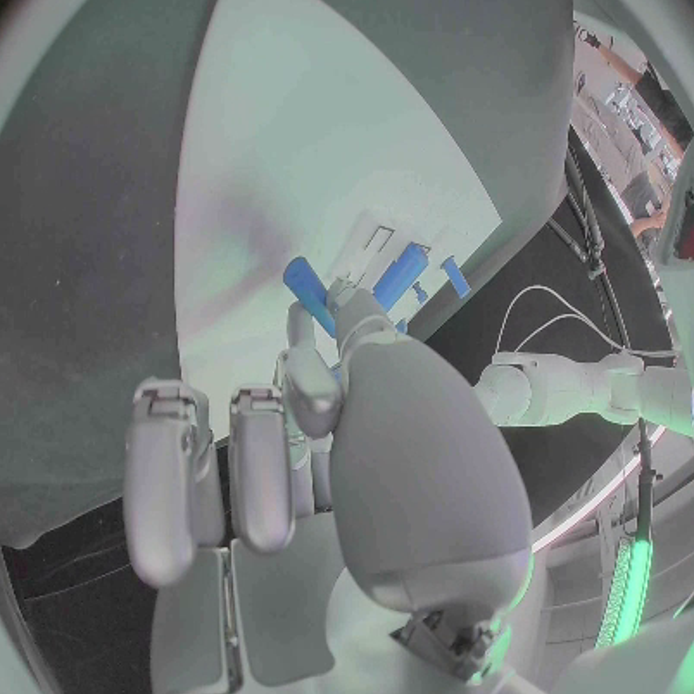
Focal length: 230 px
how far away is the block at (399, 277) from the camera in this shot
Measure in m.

Approximately 0.178 metres

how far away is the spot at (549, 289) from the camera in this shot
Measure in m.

Approximately 0.529 metres

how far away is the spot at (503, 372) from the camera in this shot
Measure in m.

Approximately 0.338 metres

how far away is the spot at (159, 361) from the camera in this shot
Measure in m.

Approximately 0.130 metres

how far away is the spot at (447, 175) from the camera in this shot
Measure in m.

Approximately 0.152 metres

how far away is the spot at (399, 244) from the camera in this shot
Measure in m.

Approximately 0.165 metres

